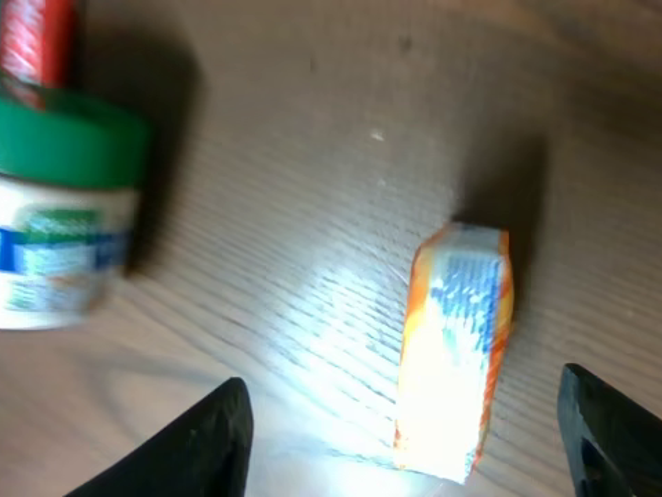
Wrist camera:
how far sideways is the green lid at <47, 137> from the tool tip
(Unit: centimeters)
Left: 11.4 cm.
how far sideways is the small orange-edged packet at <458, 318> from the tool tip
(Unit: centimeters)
Right: 1.8 cm.
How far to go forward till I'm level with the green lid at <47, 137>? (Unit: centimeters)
~7.5 cm.
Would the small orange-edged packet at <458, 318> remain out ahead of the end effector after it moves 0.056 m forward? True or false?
False.
